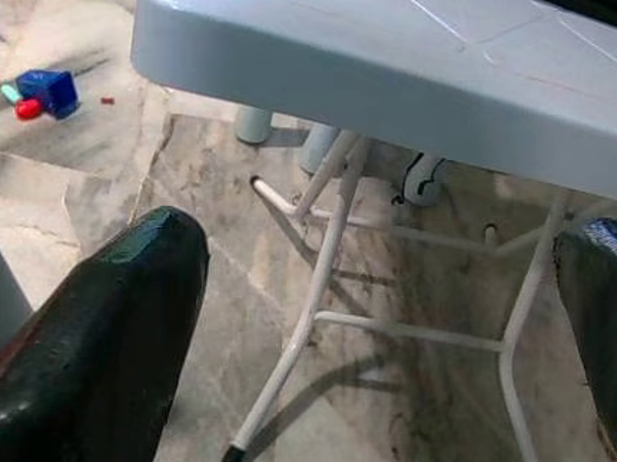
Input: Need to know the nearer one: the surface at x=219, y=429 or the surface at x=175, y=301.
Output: surface at x=175, y=301
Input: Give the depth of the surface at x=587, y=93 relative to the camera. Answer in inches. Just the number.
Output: 11.6
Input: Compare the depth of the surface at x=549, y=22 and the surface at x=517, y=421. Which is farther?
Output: surface at x=517, y=421
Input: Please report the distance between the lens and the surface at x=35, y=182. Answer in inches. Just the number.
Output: 41.0
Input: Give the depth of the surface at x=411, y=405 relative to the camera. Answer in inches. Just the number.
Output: 37.3
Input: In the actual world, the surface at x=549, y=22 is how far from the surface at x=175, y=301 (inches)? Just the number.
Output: 13.7
